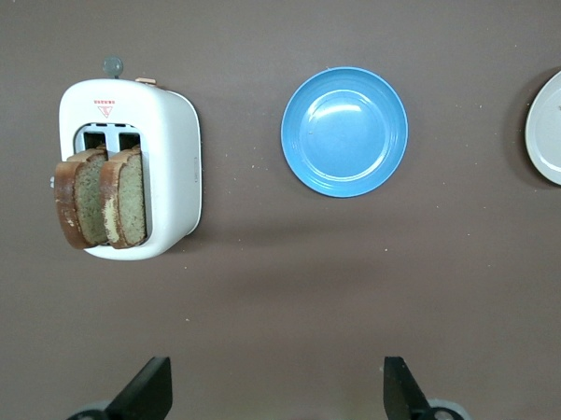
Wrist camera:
- If the gripper moved a little to the right in this view, would it get closer to the white rounded two-slot toaster?
= no
- To get the white rounded two-slot toaster farther from the gripper, should someone slide it right or left in the camera image?
= left
